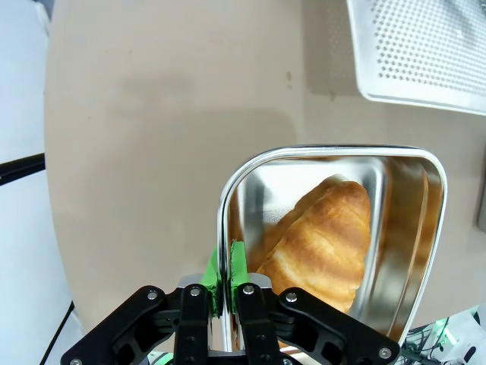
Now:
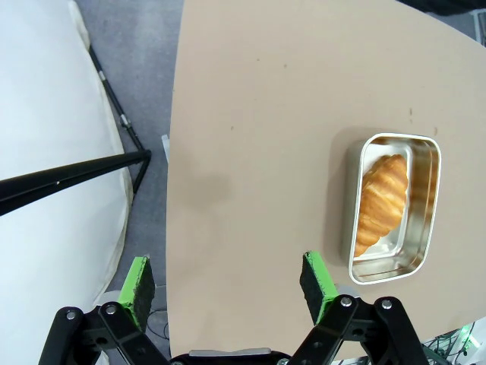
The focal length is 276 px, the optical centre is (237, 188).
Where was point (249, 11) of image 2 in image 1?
[100, 11]
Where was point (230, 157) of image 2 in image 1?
[88, 149]
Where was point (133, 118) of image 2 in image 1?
hidden
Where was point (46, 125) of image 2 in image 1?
[7, 128]
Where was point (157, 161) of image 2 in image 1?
hidden
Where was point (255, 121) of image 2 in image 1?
[105, 113]
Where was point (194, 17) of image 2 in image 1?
[58, 28]
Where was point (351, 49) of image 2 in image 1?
[203, 22]
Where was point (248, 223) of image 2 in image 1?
[112, 210]
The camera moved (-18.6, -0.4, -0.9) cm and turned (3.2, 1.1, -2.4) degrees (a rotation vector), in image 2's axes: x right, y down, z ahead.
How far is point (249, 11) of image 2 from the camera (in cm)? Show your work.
Match in image 1: (100, 11)
Lens distortion: too large to triangulate
Estimated depth ≈ 29.0 cm
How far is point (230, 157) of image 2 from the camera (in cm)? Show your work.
Match in image 1: (88, 149)
Lens distortion: too large to triangulate
Estimated depth ≈ 32.4 cm
